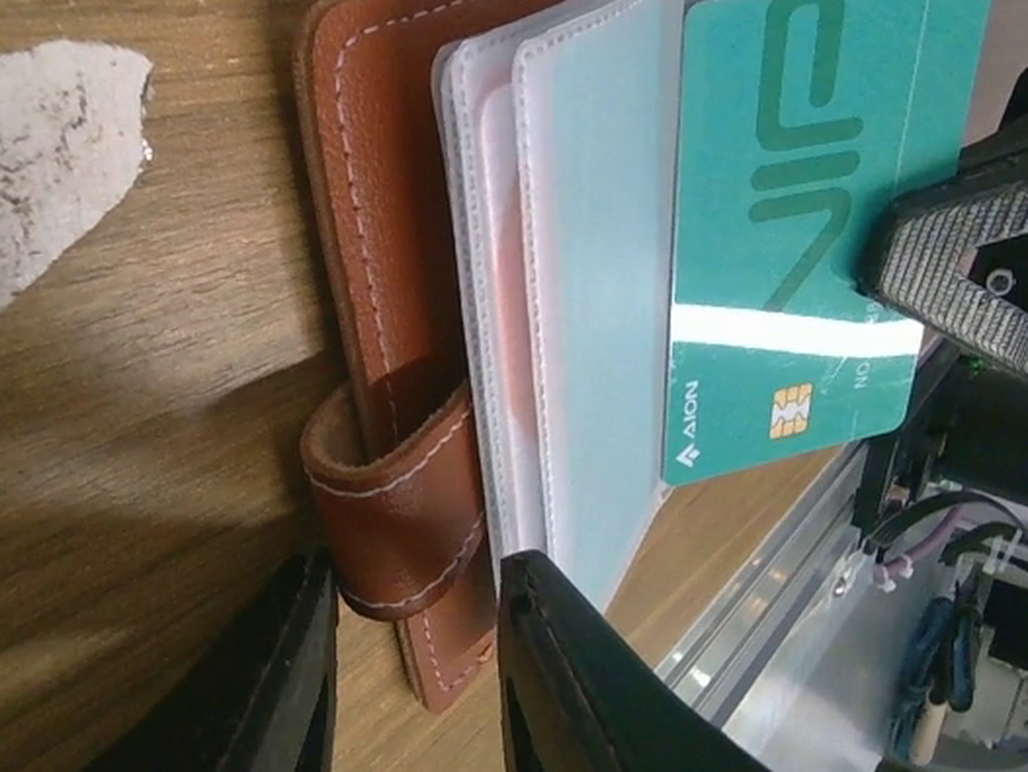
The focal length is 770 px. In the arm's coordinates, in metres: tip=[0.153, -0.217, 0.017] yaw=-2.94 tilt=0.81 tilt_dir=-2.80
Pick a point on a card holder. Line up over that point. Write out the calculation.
Card holder: at (389, 454)
Spot straight below the gripper: (417, 599)
Error right in the picture ≈ -0.005 m
Error up in the picture ≈ 0.022 m
Picture right, in the arm's axes = (cos(yaw), sin(yaw)) = (cos(-2.94), sin(-2.94)) = (-0.980, -0.200)
Picture up, in the arm's axes = (-sin(yaw), cos(yaw)) = (0.200, -0.980)
Move = error right × picture right + error up × picture up = -0.005 × (-0.980, -0.200) + 0.022 × (0.200, -0.980) = (0.009, -0.021) m
New position = tip + move = (0.153, -0.217) + (0.009, -0.021) = (0.162, -0.238) m
Length of the move = √(0.009² + (-0.021)²) = 0.023 m
Lined up to begin with (within 0.02 m)? 0.023 ≥ 0.02, so no
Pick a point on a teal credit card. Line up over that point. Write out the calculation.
Teal credit card: at (825, 106)
Spot straight below the gripper: (417, 599)
Error right in the picture ≈ 0.077 m
Error up in the picture ≈ 0.055 m
Picture right, in the arm's axes = (cos(yaw), sin(yaw)) = (cos(-2.94), sin(-2.94)) = (-0.980, -0.200)
Picture up, in the arm's axes = (-sin(yaw), cos(yaw)) = (0.200, -0.980)
Move = error right × picture right + error up × picture up = 0.077 × (-0.980, -0.200) + 0.055 × (0.200, -0.980) = (-0.064, -0.069) m
New position = tip + move = (0.153, -0.217) + (-0.064, -0.069) = (0.089, -0.286) m
Length of the move = √((-0.064)² + (-0.069)²) = 0.094 m
Lined up to begin with (within 0.02 m)? 0.094 ≥ 0.02, so no
